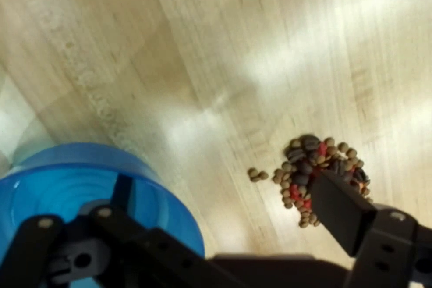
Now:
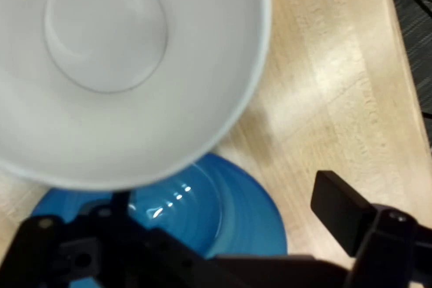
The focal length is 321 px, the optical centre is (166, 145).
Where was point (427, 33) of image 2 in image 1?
out of view
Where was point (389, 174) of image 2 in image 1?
out of view
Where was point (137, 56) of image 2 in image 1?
out of view
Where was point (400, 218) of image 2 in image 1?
on the gripper
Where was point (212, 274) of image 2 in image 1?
on the gripper
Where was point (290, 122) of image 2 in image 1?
out of view
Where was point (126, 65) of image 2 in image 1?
out of view
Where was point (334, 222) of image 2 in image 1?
on the gripper
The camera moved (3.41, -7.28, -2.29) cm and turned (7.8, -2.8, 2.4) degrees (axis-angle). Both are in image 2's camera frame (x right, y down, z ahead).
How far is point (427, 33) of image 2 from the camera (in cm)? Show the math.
Match in image 1: out of view, so can't triangulate
Depth ≈ 98.1 cm
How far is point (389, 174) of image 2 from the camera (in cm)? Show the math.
Match in image 1: out of view, so can't triangulate
Depth ≈ 19.7 cm
